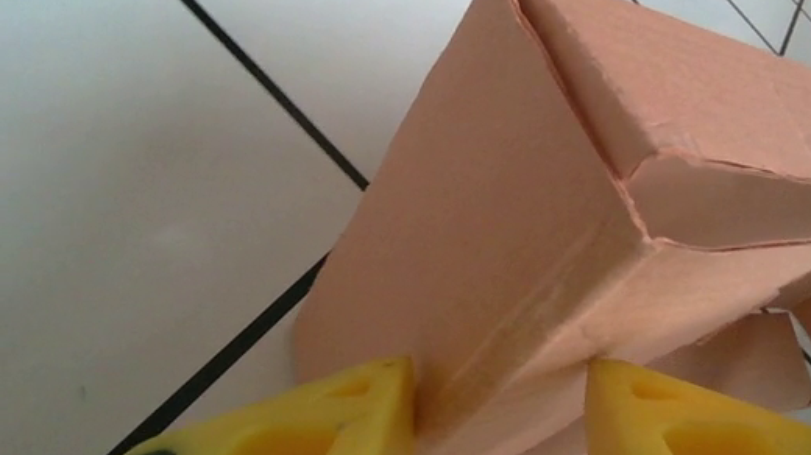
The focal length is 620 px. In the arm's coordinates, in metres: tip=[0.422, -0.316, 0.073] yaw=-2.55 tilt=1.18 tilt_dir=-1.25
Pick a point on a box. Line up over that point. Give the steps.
Box: at (526, 192)
Going straight down, the gripper lands at: (500, 388)
Error right in the image: about -0.018 m (measured parallel to the ground, though from here the point appears right of the landing spot)
Error up in the image: about 0.011 m
Image right, in the arm's axes = (cos(yaw), sin(yaw)) = (cos(-2.55), sin(-2.55)) = (-0.830, -0.558)
Image up, in the arm's axes = (-sin(yaw), cos(yaw)) = (0.558, -0.830)
Move = error right * image right + error up * image up = -0.018 * (-0.830, -0.558) + 0.011 * (0.558, -0.830) = (0.021, 0.001) m
Target = tip + move = (0.422, -0.316) + (0.021, 0.001) = (0.443, -0.315) m
Length of the move = sqrt(0.021^2 + 0.001^2) = 0.021 m
Lined up before moving (within 0.02 m)? 0.021 >= 0.02, so no
